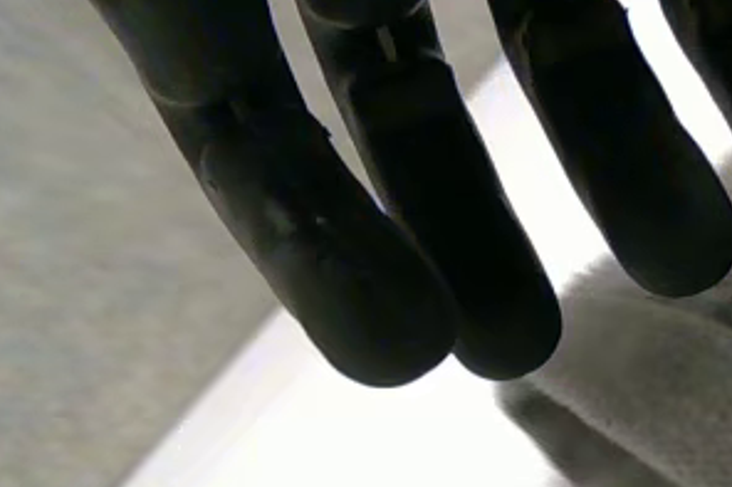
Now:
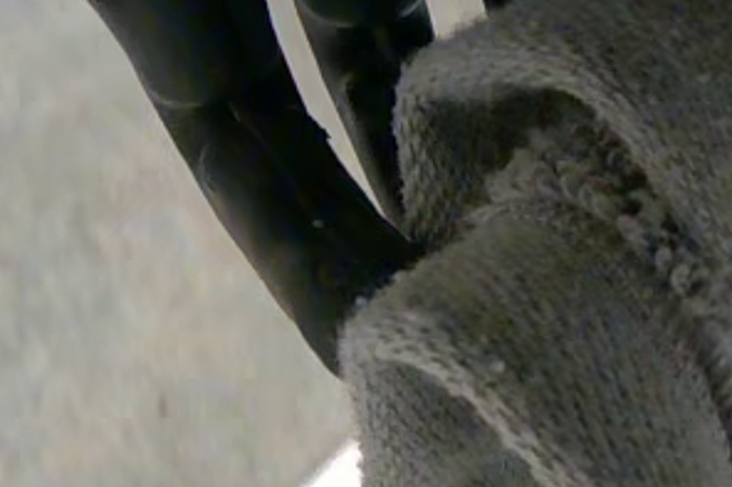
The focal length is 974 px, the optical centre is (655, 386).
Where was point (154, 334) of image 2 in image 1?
out of view
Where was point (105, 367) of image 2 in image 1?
out of view
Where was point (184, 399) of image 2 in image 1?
out of view
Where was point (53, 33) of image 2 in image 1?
out of view
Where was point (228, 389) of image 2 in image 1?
out of view
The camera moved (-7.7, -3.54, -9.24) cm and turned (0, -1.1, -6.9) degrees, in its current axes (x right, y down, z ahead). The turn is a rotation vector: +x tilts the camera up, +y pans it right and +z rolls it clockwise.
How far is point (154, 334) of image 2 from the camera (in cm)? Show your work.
In image 1: out of view, so can't triangulate
Depth by eye ~ 59.1 cm
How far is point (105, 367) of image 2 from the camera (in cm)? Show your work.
In image 1: out of view, so can't triangulate
Depth by eye ~ 58.1 cm
